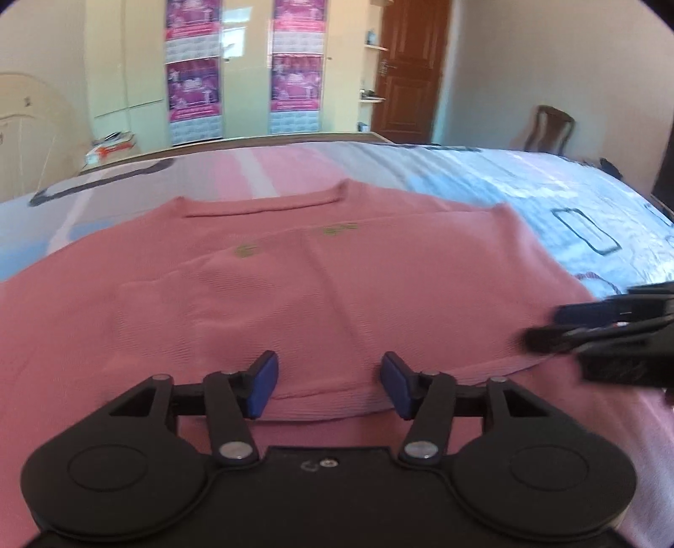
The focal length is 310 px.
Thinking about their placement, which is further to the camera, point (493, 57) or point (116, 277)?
point (493, 57)

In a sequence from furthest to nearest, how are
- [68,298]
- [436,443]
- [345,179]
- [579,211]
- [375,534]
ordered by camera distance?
[579,211]
[345,179]
[68,298]
[436,443]
[375,534]

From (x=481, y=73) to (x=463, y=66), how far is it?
26.4 centimetres

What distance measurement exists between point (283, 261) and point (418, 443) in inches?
6.35

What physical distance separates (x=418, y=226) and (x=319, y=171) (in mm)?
152

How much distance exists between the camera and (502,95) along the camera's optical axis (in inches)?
83.30

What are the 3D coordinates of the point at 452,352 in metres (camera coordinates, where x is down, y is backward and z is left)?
(0.037, -0.159, -0.067)

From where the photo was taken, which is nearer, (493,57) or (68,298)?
(68,298)

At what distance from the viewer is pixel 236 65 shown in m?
1.694

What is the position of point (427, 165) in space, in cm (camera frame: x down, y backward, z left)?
(-16.6, -39.9, -13.7)

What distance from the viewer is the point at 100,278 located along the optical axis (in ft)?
0.591

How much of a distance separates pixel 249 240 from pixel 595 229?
0.450 meters

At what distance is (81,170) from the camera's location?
4.404ft

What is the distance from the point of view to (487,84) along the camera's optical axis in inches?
86.84

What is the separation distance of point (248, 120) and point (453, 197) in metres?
2.105

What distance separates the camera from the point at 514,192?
0.366 meters

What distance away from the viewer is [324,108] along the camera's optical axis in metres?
2.138

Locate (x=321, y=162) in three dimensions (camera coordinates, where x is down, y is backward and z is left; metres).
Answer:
(-0.153, -0.373, 0.010)

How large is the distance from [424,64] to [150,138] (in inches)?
101.99

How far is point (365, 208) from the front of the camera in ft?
0.906

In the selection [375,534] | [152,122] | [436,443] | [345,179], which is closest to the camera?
[375,534]

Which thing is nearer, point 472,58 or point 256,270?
point 256,270

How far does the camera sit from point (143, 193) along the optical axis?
28.9 centimetres
